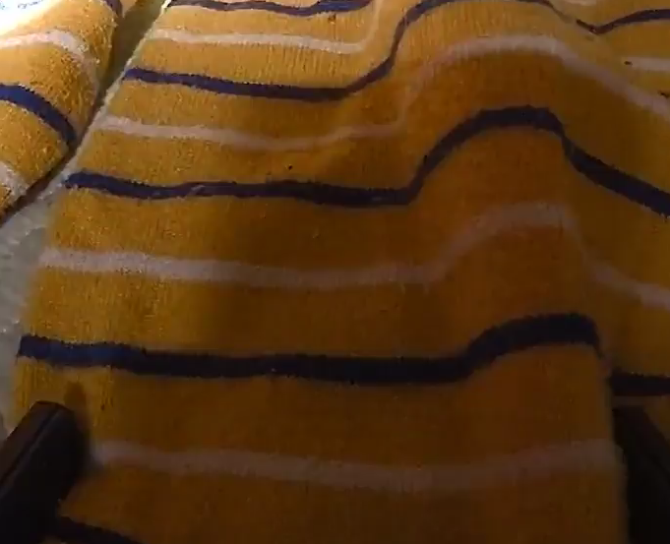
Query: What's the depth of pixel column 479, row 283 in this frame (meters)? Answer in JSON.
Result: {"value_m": 0.102}
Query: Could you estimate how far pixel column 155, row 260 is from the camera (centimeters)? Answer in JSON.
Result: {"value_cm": 12.2}
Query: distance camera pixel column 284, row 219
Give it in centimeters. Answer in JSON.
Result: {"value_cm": 12.6}
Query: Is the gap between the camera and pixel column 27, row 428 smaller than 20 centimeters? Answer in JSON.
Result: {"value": true}
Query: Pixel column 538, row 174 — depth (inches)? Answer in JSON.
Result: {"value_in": 4.1}
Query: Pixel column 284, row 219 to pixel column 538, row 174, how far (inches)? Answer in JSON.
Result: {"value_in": 2.1}
